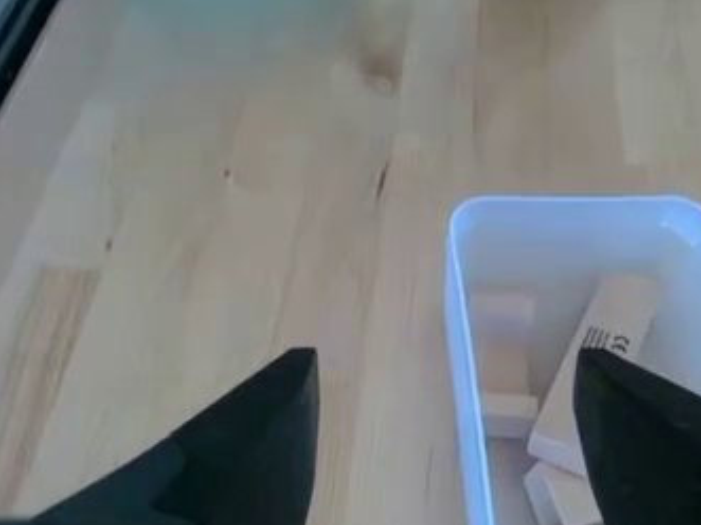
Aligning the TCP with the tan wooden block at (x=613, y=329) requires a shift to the right.
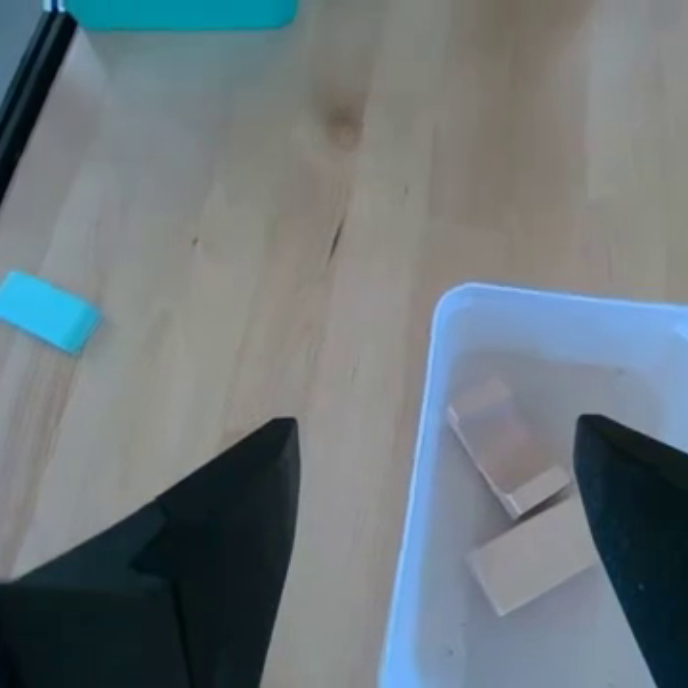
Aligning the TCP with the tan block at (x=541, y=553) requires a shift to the right.
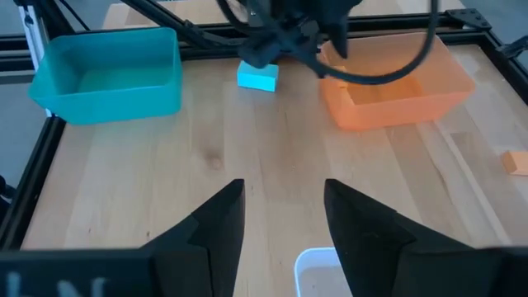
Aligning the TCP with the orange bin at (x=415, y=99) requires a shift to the right.
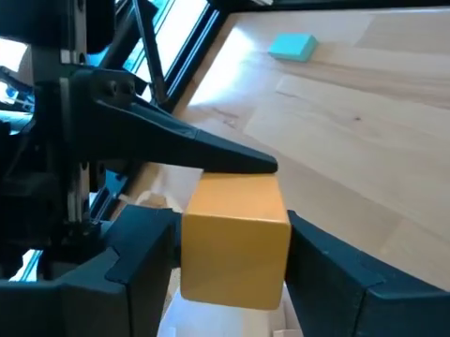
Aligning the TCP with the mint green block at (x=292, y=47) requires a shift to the right.
